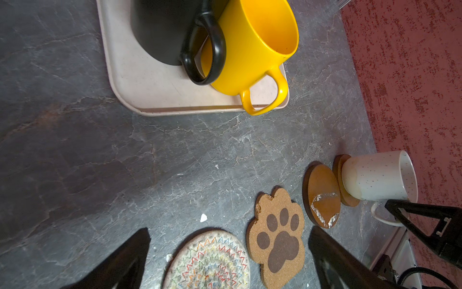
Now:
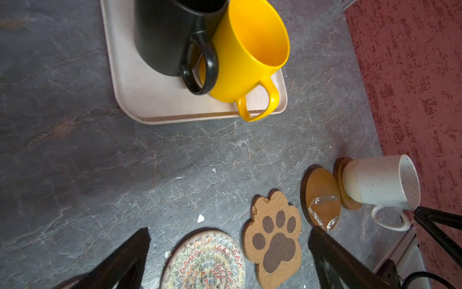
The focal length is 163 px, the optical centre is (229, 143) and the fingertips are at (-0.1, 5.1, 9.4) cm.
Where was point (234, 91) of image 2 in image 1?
[239, 82]
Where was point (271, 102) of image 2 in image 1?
[279, 94]
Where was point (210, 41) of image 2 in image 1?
[217, 24]
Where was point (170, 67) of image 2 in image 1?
[170, 54]
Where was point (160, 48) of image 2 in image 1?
[160, 33]
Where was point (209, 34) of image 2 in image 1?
[216, 16]
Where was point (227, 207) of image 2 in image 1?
[230, 205]
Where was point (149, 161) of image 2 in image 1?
[147, 156]
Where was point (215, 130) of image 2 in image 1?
[217, 124]
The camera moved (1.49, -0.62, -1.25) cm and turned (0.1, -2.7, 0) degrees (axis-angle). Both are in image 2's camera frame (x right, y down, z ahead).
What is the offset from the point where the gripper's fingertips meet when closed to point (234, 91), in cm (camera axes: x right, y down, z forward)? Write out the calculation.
Match in image 1: (239, 82)
Lens distortion: small
Corrected for the turn = (239, 82) rotated by (-0.1, 2.7, 0) degrees = (247, 82)
Parallax in x = 247 - 234 = 13 px
Pixels from centre = 247 - 229 = 18 px
Depth = (focal length · move right - pixels from centre · move ahead) / parallax = (163 · 1.49 - 18 · (-1.25)) / 13 = (242.87 - (-22.5)) / 13 = 265.37 / 13 = 20.4 cm
Right of the camera ≈ 0.7 cm
Down from the camera ≈ -6.1 cm
Offset = (right, down, depth) - fingertips = (0.7, -6.1, 20.4) - (-0.1, 5.1, 9.4) = (0.8, -11.2, 11.0) cm
Is that point where the fingertips would close? no
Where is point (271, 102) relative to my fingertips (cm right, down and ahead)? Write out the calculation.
Match in image 1: (279, 94)
Lens distortion: small
Corrected for the turn = (279, 94) rotated by (-0.1, 2.7, 0) degrees = (288, 94)
Parallax in x = 288 - 271 = 17 px
Pixels from centre = 288 - 229 = 59 px
Depth = (focal length · move right - pixels from centre · move ahead) / parallax = (163 · 1.49 - 59 · (-1.25)) / 17 = (242.87 - (-73.75)) / 17 = 316.62 / 17 = 18.6 cm
Right of the camera ≈ 4.7 cm
Down from the camera ≈ -4.3 cm
Offset = (right, down, depth) - fingertips = (4.7, -4.3, 18.6) - (-0.1, 5.1, 9.4) = (4.8, -9.4, 9.2) cm
Is that point where the fingertips would close? no
